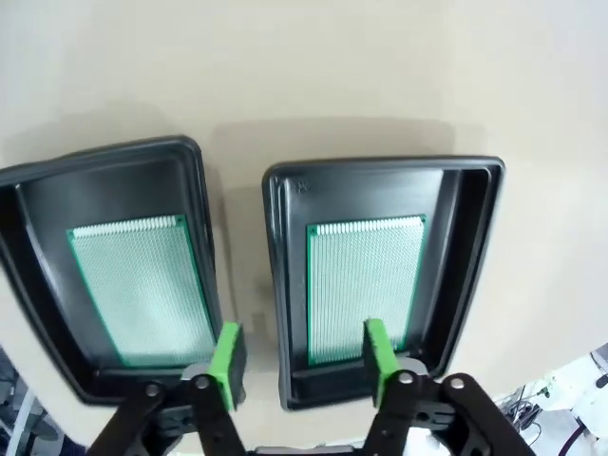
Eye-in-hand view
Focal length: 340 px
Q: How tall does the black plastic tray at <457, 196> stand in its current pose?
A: Approximately 0.034 metres.
